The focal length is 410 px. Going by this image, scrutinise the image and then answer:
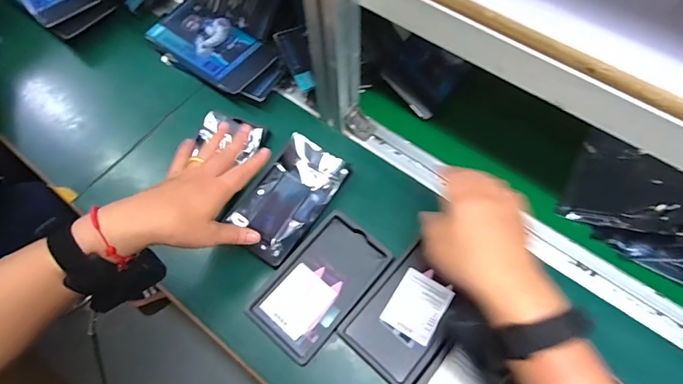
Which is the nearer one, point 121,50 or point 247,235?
point 247,235

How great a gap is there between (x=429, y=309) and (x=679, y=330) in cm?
26.7

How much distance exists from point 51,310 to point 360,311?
0.947ft

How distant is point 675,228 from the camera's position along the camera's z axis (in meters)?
0.451

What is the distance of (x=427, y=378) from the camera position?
0.420 meters

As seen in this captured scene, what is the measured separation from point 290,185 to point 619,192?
39.5 cm

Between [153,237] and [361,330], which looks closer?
[153,237]

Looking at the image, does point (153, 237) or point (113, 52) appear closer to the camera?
point (153, 237)

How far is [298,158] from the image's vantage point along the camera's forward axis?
20.88 inches

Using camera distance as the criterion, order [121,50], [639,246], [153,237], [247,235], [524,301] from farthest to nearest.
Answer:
[121,50] > [639,246] > [247,235] > [153,237] > [524,301]

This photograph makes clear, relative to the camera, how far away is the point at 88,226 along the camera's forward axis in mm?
336

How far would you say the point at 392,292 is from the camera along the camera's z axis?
0.463 m

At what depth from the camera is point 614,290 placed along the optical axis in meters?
0.470

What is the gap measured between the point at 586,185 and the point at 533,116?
0.118 m

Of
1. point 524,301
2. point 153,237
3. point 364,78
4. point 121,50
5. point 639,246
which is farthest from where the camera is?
point 121,50

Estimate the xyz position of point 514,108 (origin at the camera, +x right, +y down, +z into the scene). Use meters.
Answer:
(0.236, -0.113, 0.573)

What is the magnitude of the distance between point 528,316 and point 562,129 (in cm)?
34.2

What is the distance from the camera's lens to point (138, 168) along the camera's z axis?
54.1 cm

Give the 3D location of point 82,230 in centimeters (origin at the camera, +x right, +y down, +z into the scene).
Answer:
(-21.6, 3.2, 33.6)

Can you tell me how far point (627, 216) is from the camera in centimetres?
47.7

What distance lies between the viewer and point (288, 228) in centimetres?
49.6

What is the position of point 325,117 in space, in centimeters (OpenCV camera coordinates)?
(-2.3, -10.0, 55.5)

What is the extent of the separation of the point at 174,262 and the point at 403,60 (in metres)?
0.393
